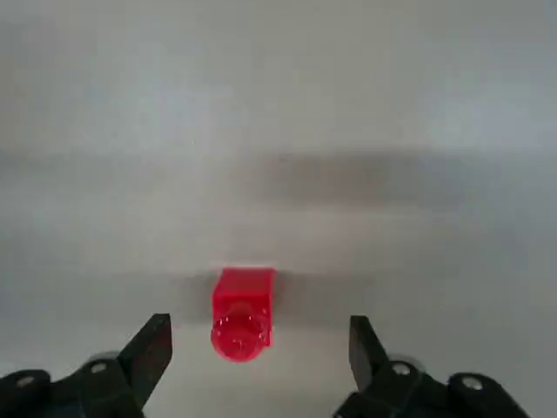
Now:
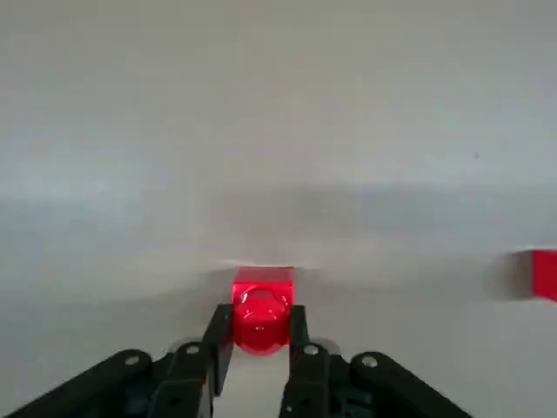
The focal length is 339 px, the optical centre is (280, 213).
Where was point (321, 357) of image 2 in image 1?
on the gripper
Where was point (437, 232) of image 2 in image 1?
out of view
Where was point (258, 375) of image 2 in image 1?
out of view
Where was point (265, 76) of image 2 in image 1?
out of view
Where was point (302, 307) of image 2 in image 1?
on the gripper
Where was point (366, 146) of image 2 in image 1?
out of view
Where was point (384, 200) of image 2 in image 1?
out of view
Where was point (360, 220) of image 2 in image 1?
out of view
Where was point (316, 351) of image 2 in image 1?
on the gripper
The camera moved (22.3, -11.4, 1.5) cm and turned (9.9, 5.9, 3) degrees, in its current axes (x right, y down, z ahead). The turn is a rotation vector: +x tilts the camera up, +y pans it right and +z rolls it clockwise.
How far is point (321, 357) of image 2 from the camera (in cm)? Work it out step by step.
Same point in image 1: it moves with the camera, so can't triangulate
Depth: about 10.4 cm
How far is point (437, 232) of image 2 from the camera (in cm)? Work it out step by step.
Same point in image 1: out of view, so can't triangulate
Depth: about 20.5 cm
